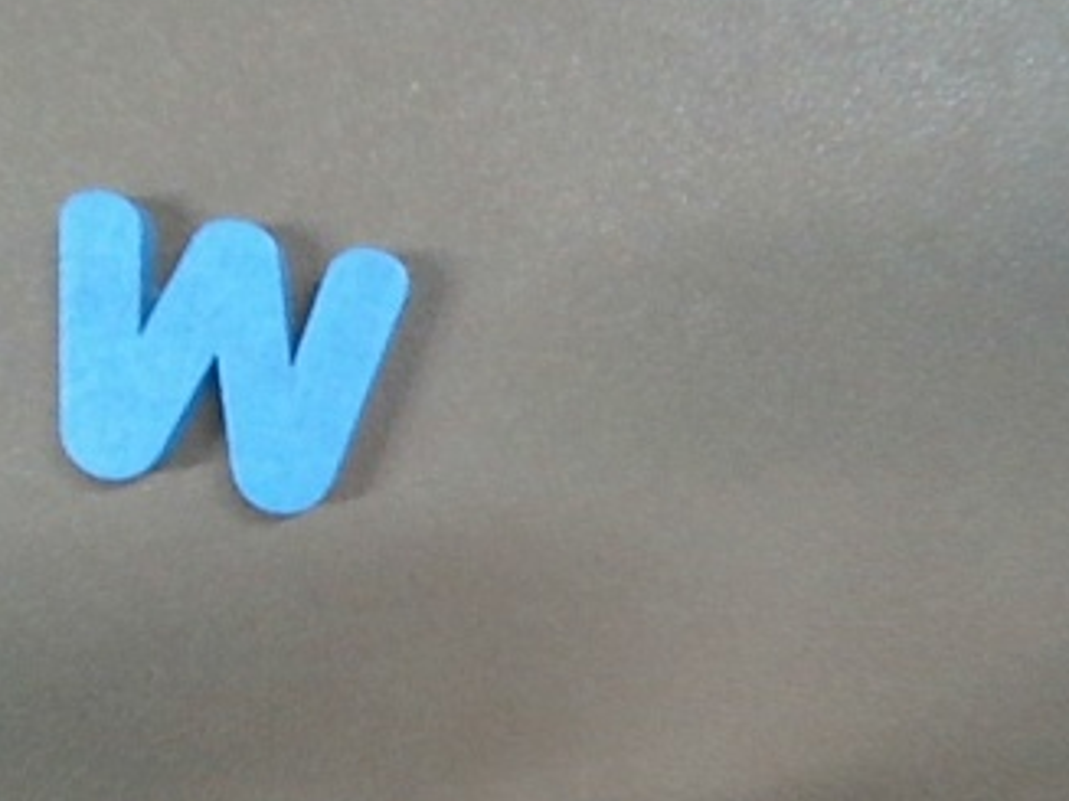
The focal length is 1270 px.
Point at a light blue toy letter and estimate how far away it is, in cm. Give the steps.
Position in the image: (135, 354)
Edges: (61, 326), (368, 392)
Span in pixels = √((368 − 61)² + (392 − 326)²) = 314 px
Actual span ≈ 3.5 cm
Distance from the camera = focal length × actual span ÷ span in pixels = 1270 × 3.5 ÷ 314 = 14.2 cm
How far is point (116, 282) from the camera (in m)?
0.140
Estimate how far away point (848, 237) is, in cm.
15.2
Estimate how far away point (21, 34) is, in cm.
14.3
